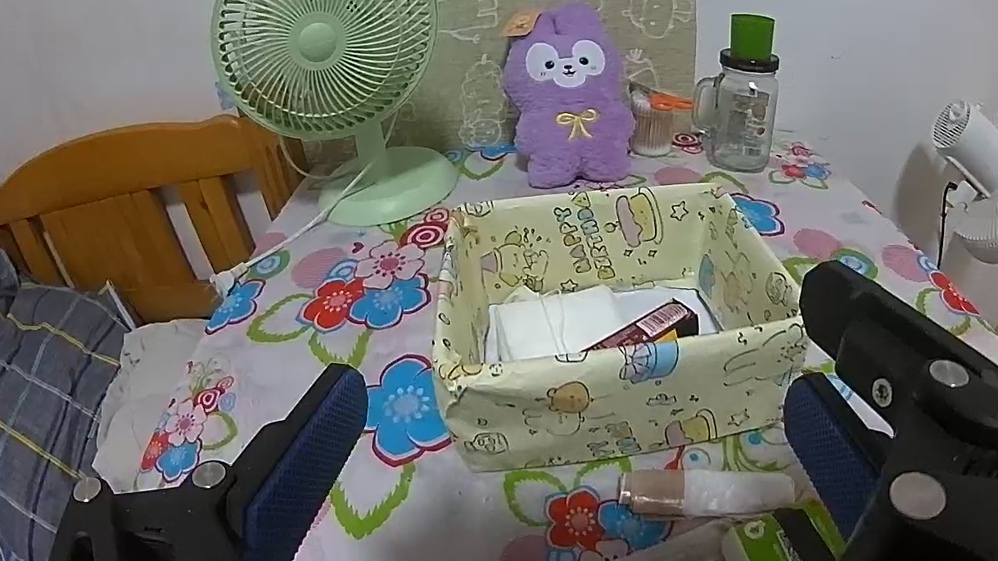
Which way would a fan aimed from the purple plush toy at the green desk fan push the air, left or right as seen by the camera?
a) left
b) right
a)
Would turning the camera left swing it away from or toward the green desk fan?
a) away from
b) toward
b)
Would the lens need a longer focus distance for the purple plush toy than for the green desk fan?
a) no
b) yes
b)
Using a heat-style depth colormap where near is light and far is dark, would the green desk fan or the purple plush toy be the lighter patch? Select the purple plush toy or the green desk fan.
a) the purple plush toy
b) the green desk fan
b)
